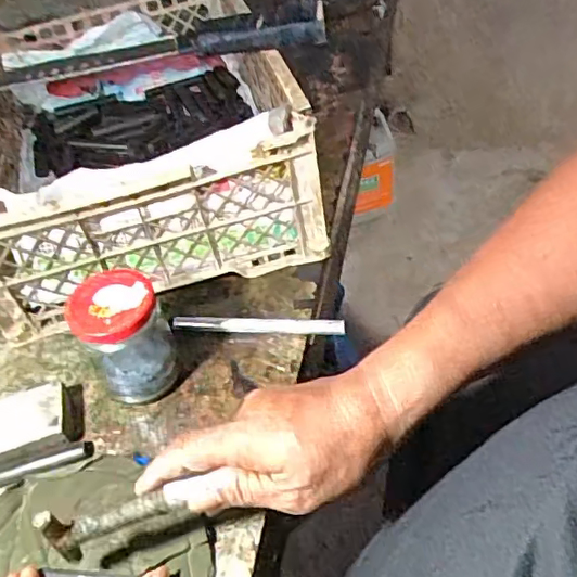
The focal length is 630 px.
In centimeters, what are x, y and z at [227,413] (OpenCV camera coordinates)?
(-4.7, 9.7, 48.4)

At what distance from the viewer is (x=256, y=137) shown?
1.656 ft

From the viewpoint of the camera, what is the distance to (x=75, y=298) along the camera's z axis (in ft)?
1.486

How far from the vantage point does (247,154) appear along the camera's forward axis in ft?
1.664

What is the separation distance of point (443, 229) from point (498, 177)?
0.224 metres

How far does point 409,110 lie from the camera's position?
1.560 m

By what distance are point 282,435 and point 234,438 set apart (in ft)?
0.092

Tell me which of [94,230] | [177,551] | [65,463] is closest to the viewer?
[177,551]

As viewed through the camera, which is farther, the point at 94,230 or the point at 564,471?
the point at 94,230

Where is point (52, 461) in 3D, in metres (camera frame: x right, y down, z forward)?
(-0.173, 0.127, 0.455)

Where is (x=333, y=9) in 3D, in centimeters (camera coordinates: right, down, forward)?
(6.7, -41.8, 94.5)

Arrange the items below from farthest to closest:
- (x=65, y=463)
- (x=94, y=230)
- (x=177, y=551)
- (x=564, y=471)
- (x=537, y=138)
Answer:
(x=537, y=138) → (x=94, y=230) → (x=65, y=463) → (x=177, y=551) → (x=564, y=471)

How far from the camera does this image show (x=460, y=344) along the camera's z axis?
353 mm

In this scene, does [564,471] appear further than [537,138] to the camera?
No

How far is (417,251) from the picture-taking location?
51.81 inches

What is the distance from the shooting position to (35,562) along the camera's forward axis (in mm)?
406

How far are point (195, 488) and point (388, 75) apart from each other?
1230 mm

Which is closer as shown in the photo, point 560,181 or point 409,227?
point 560,181

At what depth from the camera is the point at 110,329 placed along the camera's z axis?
434 millimetres

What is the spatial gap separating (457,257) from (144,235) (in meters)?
0.894

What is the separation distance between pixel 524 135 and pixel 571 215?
128.3 cm

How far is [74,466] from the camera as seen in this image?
0.453 metres

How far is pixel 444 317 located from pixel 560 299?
0.064 meters
